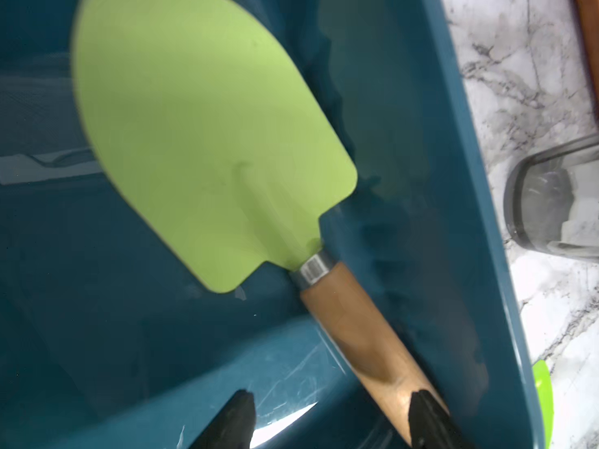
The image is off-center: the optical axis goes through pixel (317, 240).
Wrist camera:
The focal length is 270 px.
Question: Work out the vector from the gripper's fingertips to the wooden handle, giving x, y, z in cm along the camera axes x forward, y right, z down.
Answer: (1.0, 0.4, -3.1)

